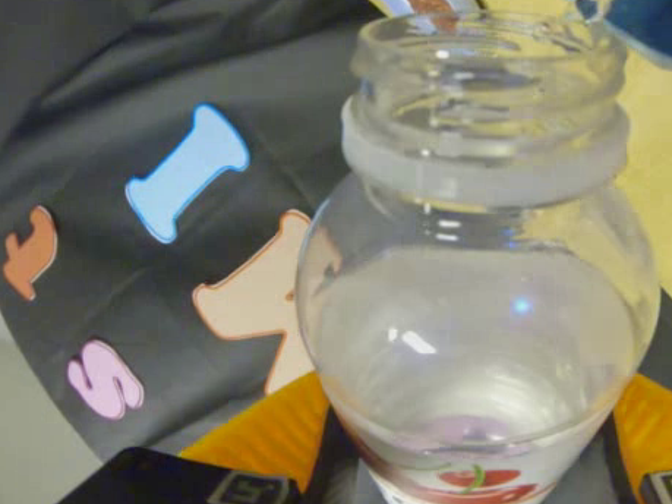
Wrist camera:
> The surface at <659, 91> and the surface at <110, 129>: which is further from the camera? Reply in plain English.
In this photo, of the surface at <659, 91> and the surface at <110, 129>, the more distant one is the surface at <110, 129>.
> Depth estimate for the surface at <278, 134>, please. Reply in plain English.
The surface at <278, 134> has a depth from the camera of 82.7 centimetres.
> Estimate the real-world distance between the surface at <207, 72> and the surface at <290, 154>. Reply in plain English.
The actual distance between the surface at <207, 72> and the surface at <290, 154> is close to 29.1 centimetres.
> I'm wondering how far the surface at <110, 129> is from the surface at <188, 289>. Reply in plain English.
The vector from the surface at <188, 289> to the surface at <110, 129> has a length of 45.5 centimetres.
